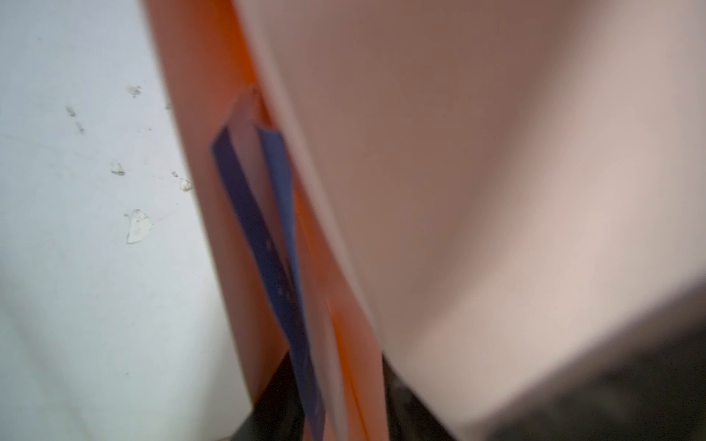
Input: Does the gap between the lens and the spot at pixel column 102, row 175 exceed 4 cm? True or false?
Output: True.
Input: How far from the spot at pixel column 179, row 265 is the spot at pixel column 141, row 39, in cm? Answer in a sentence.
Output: A string stretched from the spot at pixel column 141, row 39 to the spot at pixel column 179, row 265 would measure 9.0 cm.
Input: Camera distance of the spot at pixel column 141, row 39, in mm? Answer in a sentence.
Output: Measured from the camera, the spot at pixel column 141, row 39 is 97 mm away.
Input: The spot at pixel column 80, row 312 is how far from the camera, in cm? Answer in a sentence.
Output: The distance from the camera to the spot at pixel column 80, row 312 is 9.8 cm.
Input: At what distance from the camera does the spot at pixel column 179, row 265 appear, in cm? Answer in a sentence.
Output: In this image, the depth of the spot at pixel column 179, row 265 is roughly 11.8 cm.
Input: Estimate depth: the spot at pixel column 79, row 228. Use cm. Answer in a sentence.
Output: The spot at pixel column 79, row 228 sits 9.4 cm from the camera.
